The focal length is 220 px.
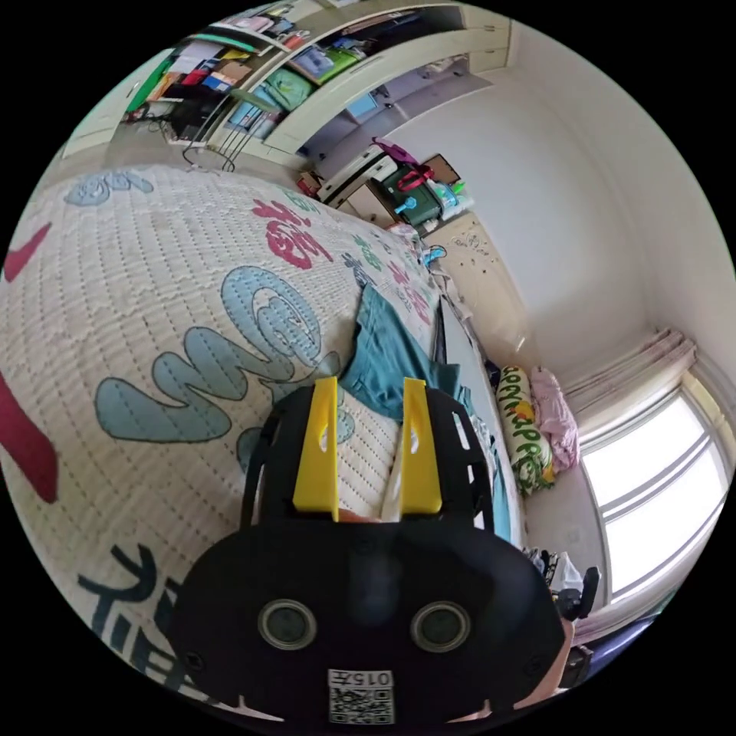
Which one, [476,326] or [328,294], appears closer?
[328,294]

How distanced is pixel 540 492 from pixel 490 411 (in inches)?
65.04

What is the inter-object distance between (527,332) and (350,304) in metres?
3.262

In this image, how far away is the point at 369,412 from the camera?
0.298m

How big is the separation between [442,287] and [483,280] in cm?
90.4

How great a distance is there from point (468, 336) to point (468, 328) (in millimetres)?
593

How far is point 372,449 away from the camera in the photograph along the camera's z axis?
27.1 centimetres

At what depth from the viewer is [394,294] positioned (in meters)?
0.615

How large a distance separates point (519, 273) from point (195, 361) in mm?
3371

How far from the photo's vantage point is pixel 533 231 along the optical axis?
1.990 metres

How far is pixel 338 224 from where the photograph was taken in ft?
1.767

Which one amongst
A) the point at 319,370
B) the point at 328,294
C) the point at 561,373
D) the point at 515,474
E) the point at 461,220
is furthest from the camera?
the point at 561,373

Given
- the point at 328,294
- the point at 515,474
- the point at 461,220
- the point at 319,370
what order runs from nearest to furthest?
the point at 319,370
the point at 328,294
the point at 515,474
the point at 461,220

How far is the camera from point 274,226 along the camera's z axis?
0.903 feet

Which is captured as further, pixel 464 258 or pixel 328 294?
pixel 464 258

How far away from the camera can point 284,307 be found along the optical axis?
24.3cm

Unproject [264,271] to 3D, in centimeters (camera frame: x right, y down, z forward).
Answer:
(-13.3, -13.0, 23.3)

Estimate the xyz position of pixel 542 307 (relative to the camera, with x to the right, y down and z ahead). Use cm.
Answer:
(246.4, -97.0, 240.9)

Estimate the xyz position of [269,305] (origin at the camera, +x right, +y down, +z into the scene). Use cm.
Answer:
(-11.6, -8.1, 22.5)

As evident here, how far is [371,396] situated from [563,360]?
3.835 m

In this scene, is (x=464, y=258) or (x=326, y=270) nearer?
(x=326, y=270)

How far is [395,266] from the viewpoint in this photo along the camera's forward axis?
0.867 metres

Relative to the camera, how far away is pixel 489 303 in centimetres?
257.5
